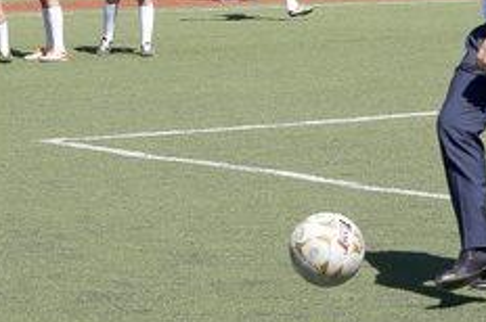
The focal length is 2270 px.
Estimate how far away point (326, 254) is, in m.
8.336
